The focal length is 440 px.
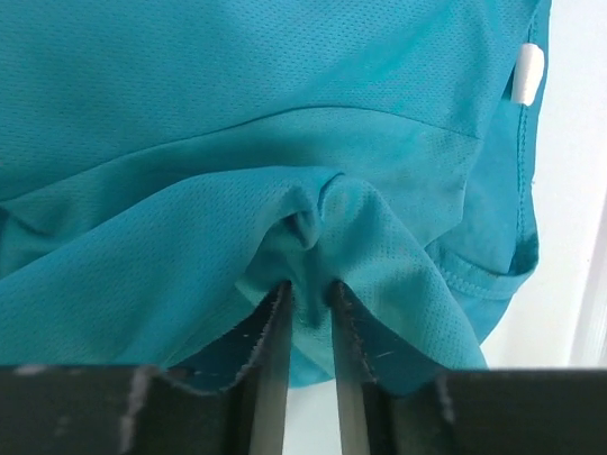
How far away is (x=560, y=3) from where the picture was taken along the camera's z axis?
0.686ft

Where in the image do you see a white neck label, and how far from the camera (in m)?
[527,75], 0.195 m

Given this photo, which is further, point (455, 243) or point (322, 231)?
point (455, 243)

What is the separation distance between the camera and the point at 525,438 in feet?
0.10

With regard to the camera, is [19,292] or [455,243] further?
[455,243]

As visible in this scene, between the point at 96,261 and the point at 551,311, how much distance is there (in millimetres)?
267

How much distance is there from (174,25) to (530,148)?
176 millimetres

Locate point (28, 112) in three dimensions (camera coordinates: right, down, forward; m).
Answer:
(-0.068, -0.028, 0.111)

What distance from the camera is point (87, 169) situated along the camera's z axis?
0.389 ft

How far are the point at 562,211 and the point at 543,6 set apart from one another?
0.372ft

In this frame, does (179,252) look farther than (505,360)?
No

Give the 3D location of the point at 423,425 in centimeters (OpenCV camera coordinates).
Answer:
(0.9, 1.4, 3.1)

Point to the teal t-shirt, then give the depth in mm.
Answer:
(174, 137), 127 mm

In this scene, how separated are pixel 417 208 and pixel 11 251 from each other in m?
0.14

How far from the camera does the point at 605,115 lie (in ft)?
0.81

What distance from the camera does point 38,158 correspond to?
0.11 meters

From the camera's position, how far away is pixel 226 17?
0.12 meters

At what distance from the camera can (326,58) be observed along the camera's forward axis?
0.454 ft

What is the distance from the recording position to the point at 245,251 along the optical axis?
0.12 metres
